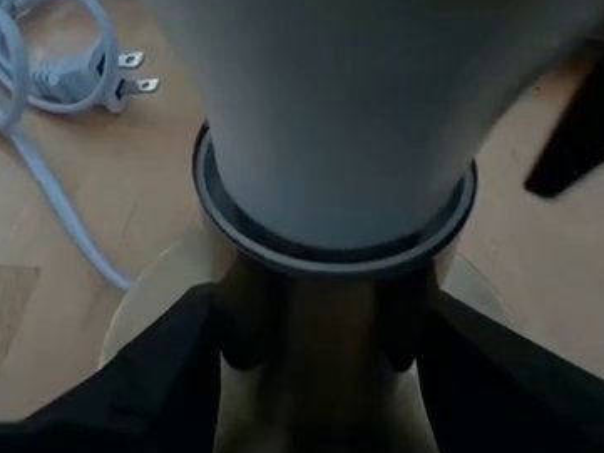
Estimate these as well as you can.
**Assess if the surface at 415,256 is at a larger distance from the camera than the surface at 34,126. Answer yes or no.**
no

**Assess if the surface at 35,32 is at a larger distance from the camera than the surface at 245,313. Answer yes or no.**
yes

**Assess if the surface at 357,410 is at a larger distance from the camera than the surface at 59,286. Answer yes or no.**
no

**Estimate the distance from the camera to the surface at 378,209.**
0.06 m

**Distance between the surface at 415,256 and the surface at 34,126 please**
0.18 m

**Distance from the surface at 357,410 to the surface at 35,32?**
0.23 m

